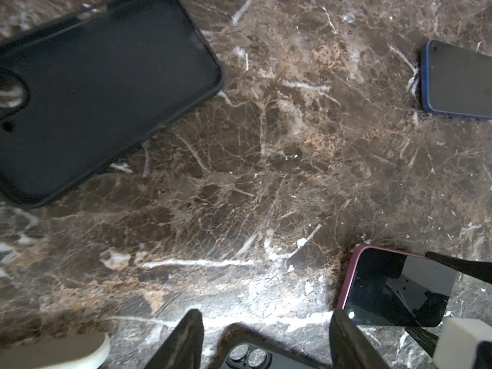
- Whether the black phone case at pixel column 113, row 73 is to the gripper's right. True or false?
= False
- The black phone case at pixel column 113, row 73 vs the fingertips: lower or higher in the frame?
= Higher
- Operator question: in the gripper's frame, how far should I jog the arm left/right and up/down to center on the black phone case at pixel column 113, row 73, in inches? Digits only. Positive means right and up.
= [-3.8, 3.6]
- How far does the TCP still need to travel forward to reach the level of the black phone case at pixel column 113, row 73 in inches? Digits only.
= 4.0
